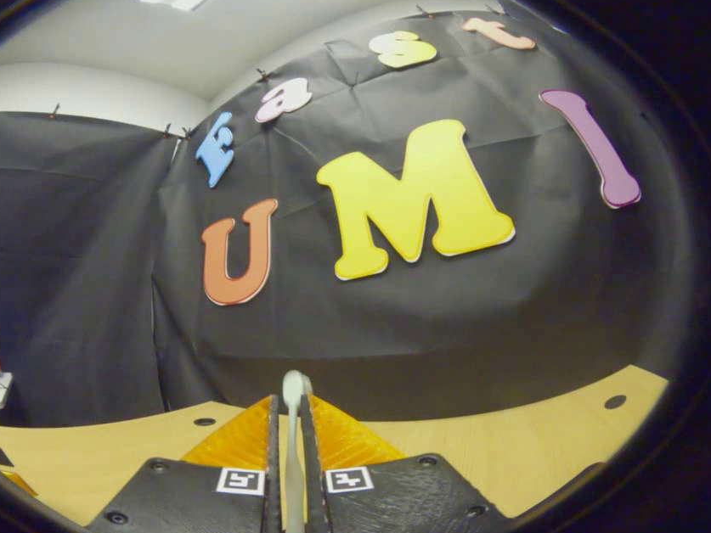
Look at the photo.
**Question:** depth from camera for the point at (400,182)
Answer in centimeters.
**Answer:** 57.6 cm

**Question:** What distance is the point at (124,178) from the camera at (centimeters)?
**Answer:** 92.9 cm

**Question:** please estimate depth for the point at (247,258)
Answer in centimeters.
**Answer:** 76.3 cm

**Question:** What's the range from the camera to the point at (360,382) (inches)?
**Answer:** 20.1 in

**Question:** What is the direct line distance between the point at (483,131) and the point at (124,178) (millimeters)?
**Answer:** 1497 mm

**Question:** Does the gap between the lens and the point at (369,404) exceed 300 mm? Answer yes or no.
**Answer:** yes

